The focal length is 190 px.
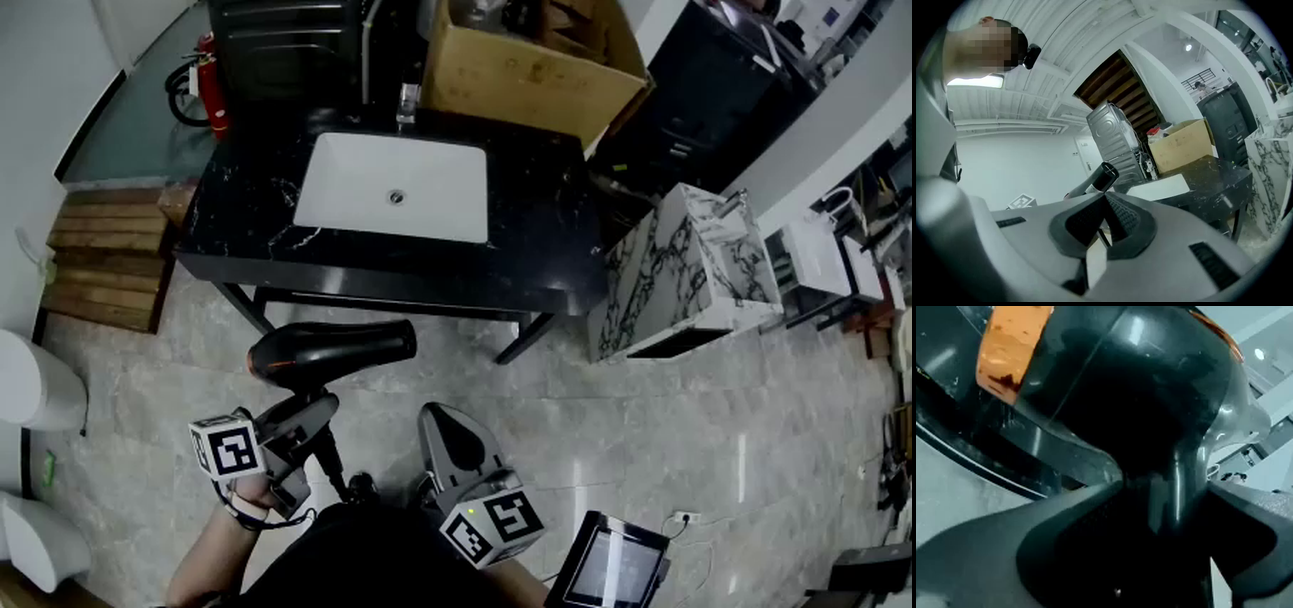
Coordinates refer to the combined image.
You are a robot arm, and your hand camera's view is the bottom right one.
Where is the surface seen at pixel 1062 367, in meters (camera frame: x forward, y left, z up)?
(0.071, 0.018, 0.034)

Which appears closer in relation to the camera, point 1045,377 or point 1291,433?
point 1045,377

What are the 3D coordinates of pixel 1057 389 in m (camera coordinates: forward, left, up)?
(0.078, 0.021, 0.026)

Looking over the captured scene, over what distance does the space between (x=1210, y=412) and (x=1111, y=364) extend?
0.050 m

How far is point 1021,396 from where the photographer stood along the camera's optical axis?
83 millimetres

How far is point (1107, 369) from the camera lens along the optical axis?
7.0 cm

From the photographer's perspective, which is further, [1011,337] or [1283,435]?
[1283,435]

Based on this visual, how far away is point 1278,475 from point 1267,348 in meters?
4.647

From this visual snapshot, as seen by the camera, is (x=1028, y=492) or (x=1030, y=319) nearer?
(x=1030, y=319)

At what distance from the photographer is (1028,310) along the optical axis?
6.3 centimetres

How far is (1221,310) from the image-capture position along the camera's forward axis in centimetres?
104.1

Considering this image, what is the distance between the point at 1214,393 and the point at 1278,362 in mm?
7419

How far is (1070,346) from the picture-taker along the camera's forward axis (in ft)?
0.218

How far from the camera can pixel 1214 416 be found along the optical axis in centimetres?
7.7

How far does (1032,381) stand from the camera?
0.077 meters

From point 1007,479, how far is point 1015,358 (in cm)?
83.7

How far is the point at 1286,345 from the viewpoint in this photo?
3.479 meters
